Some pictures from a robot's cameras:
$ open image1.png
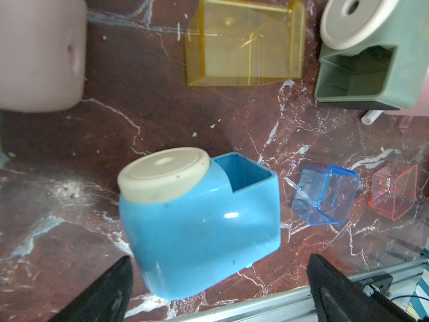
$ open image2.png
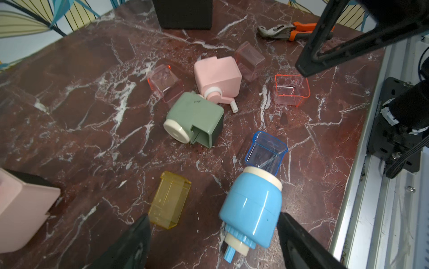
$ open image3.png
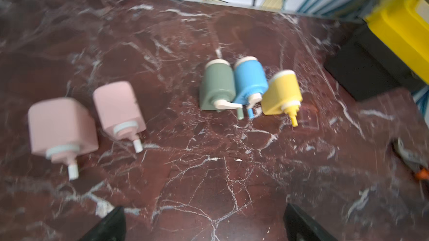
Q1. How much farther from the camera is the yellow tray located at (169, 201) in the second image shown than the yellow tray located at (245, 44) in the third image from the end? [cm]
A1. 10.3 cm

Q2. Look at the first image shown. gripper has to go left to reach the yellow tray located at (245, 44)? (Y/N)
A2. N

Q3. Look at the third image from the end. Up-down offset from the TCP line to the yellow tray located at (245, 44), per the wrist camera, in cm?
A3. 9.5 cm up

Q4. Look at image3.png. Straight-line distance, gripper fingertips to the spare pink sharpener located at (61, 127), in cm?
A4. 22.9 cm

